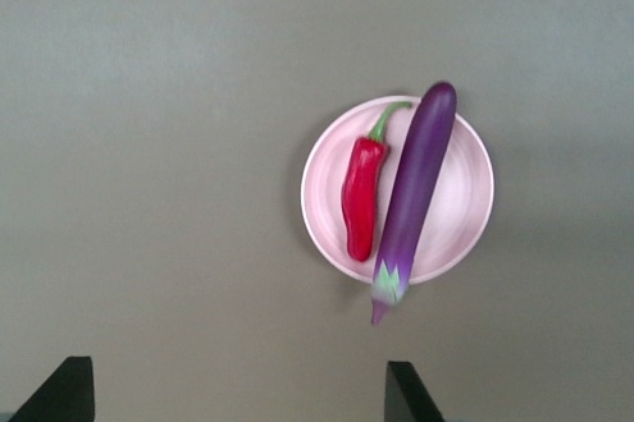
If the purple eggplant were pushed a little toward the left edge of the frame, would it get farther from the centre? no
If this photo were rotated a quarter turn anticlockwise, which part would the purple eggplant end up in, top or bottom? top
